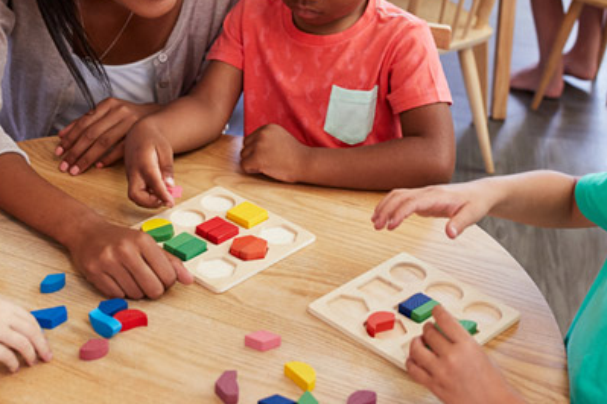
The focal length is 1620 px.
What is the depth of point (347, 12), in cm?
184.8
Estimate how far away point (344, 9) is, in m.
1.838
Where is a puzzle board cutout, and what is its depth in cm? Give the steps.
Location: (396, 292)
Edge pixels: (309, 306), (518, 312)
Size in the image = √((518 − 309)² + (312 − 306)²) = 209 px
True size ≈ 20.8 cm
Depth = focal length × true size / size in the image = 1620 × 20.8 / 209 = 161.2 cm
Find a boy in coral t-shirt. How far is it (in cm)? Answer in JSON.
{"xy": [317, 50], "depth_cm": 187.3}
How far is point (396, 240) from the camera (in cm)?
170.0
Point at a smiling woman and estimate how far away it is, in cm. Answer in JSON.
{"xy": [79, 20], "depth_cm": 192.1}
